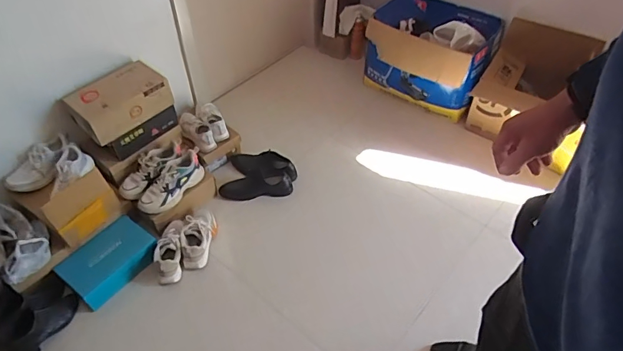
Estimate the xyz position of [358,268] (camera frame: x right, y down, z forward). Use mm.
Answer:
(183, 362, 1734)

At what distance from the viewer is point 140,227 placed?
1.663 m

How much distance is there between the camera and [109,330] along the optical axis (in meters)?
1.495

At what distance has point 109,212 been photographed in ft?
5.320

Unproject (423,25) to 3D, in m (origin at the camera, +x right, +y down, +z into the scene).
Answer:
(0.548, -0.738, 2.180)

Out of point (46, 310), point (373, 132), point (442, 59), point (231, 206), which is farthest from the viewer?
point (373, 132)

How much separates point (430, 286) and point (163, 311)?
96.7 cm

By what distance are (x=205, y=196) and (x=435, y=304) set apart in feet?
3.213

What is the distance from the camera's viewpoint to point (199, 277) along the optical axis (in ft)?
5.339

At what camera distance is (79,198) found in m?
1.516

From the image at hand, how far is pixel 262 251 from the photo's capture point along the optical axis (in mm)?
1739

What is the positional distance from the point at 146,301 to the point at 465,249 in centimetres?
120.5

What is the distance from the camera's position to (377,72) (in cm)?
220.8

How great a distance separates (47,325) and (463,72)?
6.242ft

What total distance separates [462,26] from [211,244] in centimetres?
135.4

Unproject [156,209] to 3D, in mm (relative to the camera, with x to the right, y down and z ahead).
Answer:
(-572, 125, 1644)

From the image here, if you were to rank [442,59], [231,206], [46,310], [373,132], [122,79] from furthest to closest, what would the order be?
[373,132], [442,59], [231,206], [122,79], [46,310]

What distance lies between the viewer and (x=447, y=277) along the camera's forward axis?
1.671 m

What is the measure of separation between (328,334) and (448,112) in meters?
1.202

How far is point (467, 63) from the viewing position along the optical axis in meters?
2.003

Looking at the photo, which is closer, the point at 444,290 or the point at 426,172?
the point at 444,290

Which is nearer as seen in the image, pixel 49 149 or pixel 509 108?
pixel 49 149

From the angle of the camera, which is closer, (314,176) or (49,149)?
(49,149)
